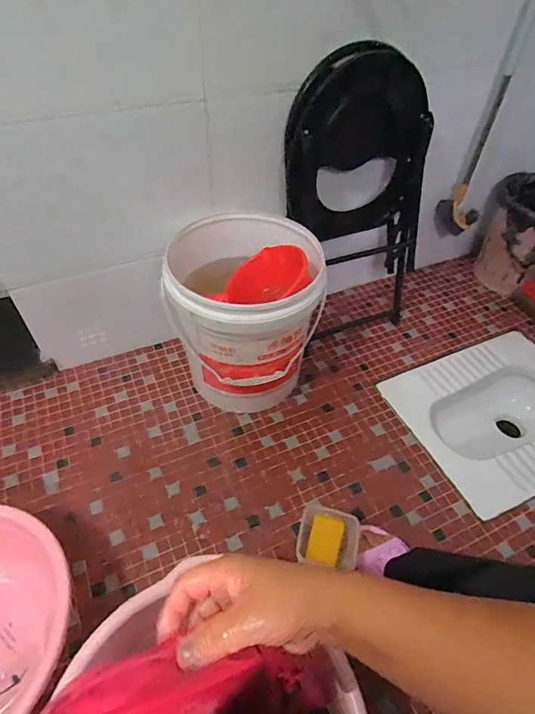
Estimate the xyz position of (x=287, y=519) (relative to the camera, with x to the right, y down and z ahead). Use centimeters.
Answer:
(3.9, 31.7, 83.5)

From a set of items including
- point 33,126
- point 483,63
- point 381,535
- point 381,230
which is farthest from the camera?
point 381,230

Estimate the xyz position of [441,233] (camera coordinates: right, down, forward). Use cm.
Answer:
(50.1, -35.5, 122.9)

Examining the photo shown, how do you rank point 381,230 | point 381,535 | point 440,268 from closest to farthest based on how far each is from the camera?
point 381,535, point 381,230, point 440,268

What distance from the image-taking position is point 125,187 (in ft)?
2.73

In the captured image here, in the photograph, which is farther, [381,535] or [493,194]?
[493,194]

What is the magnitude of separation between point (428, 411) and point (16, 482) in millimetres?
921

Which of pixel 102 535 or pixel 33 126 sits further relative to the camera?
pixel 102 535

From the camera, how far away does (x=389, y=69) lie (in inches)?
31.02

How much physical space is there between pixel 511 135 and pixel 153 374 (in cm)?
130.5

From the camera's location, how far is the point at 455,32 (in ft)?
2.74

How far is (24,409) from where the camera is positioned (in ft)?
3.10

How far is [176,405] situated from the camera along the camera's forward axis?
1.01 meters

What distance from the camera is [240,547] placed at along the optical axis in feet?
2.57

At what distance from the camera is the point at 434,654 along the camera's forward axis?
0.28 metres

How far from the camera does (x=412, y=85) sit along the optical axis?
2.679 ft

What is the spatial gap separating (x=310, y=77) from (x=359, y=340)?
624mm

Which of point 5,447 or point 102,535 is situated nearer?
point 102,535

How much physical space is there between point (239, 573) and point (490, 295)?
1.22m

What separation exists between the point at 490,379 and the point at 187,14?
107.8 cm

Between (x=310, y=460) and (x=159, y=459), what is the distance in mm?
323

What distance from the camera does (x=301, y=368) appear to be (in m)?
1.06

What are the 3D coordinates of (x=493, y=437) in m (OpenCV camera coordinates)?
(0.636, 0.226, 1.200)
